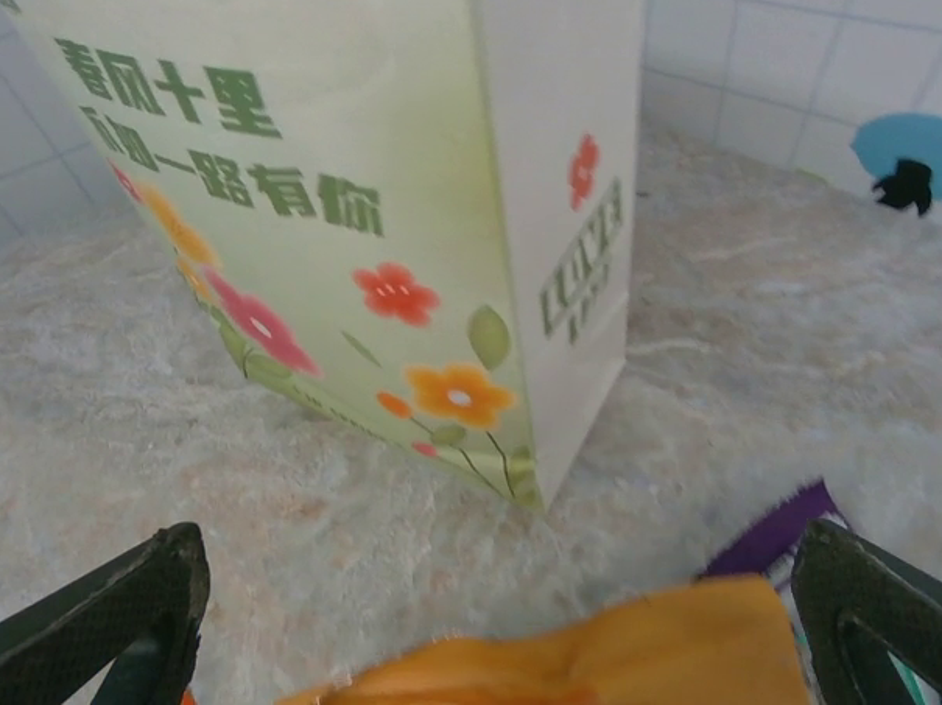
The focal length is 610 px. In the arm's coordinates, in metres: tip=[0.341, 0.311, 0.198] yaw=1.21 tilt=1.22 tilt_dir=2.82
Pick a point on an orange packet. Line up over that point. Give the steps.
Orange packet: at (608, 649)
Where the gripper would land: below the picture
Error right in the picture ≈ 0.021 m
Error up in the picture ≈ 0.015 m
Picture right, in the arm's axes = (cos(yaw), sin(yaw)) = (cos(1.21), sin(1.21)) = (0.353, 0.936)
Picture up, in the arm's axes = (-sin(yaw), cos(yaw)) = (-0.936, 0.353)
Move = error right × picture right + error up × picture up = 0.021 × (0.353, 0.936) + 0.015 × (-0.936, 0.353) = (-0.007, 0.025) m
New position = tip + move = (0.341, 0.311) + (-0.007, 0.025) = (0.334, 0.336) m
Distance to move = √((-0.007)² + 0.025²) = 0.026 m
Already lined up (within 0.02 m)? 0.026 ≥ 0.02, so no
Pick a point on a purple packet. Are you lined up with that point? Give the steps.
Purple packet: at (779, 533)
Where the gripper would land: below the picture
Error right in the picture ≈ 0.104 m
Error up in the picture ≈ 0.080 m
Picture right, in the arm's axes = (cos(yaw), sin(yaw)) = (cos(1.21), sin(1.21)) = (0.353, 0.936)
Picture up, in the arm's axes = (-sin(yaw), cos(yaw)) = (-0.936, 0.353)
Move = error right × picture right + error up × picture up = 0.104 × (0.353, 0.936) + 0.080 × (-0.936, 0.353) = (-0.038, 0.126) m
New position = tip + move = (0.341, 0.311) + (-0.038, 0.126) = (0.303, 0.437) m
Distance to move = √((-0.038)² + 0.126²) = 0.132 m
Lined up (within 0.02 m)? 0.132 ≥ 0.02, so no
